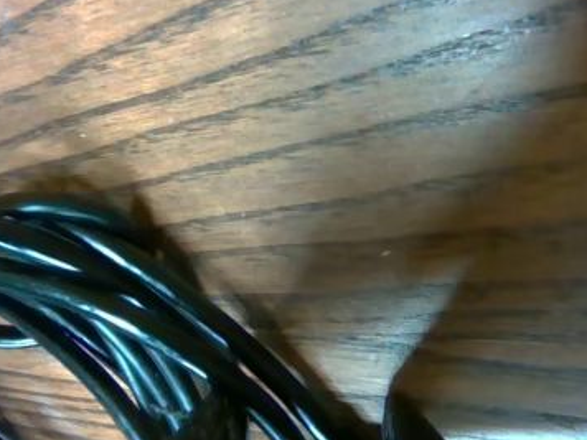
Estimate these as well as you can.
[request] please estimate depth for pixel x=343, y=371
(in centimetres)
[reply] 9.7
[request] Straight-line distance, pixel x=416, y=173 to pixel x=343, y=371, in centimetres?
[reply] 4.1
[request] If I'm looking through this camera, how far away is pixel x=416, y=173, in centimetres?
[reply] 7.5
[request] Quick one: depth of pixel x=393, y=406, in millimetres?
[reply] 86
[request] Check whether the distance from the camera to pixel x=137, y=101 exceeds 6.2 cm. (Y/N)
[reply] Y
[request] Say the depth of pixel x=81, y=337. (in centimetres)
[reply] 10.5
